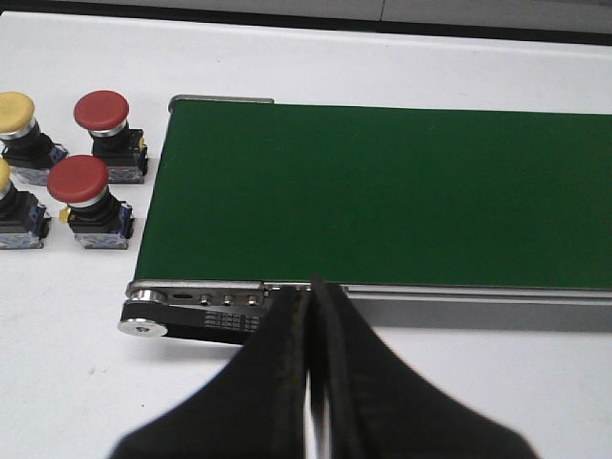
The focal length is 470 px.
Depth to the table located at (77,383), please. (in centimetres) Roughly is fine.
That's 31 centimetres.
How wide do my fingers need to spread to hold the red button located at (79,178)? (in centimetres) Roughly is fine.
4 centimetres or so.
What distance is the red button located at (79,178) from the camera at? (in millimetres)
The camera is 308 millimetres from the red button located at (79,178).
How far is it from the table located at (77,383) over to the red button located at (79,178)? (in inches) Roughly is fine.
Somewhere around 5 inches.
